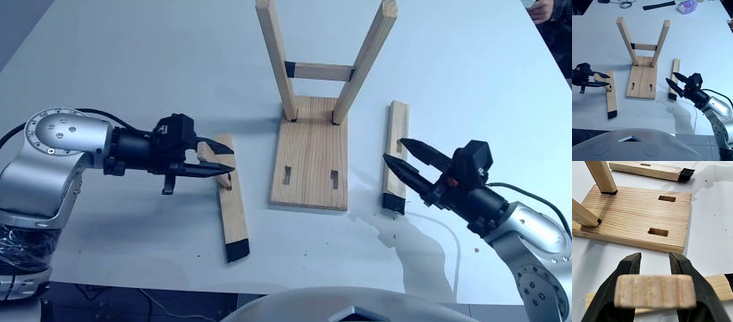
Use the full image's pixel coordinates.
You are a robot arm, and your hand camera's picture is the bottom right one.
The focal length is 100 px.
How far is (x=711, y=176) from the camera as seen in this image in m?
0.292

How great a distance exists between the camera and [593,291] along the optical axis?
16.9 centimetres

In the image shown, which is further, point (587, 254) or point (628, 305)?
point (587, 254)

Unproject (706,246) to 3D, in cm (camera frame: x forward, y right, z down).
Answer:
(19.2, 10.0, 1.0)

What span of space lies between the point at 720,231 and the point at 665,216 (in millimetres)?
109

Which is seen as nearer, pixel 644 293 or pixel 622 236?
pixel 644 293

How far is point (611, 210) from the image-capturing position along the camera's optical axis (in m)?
0.224

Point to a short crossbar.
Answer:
(655,291)

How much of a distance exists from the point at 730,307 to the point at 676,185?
284 mm

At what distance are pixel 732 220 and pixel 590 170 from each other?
0.301m

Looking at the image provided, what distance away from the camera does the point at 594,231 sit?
0.201 m

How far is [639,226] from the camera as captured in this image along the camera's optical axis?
20.0 centimetres

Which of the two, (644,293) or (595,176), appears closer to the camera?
(644,293)

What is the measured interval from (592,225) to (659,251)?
0.448ft

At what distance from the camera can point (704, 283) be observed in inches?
2.32

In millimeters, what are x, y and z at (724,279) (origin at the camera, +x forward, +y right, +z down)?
(150, 106, 56)

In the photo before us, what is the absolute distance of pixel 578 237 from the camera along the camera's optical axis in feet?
0.731

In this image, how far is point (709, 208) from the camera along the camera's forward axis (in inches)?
9.34
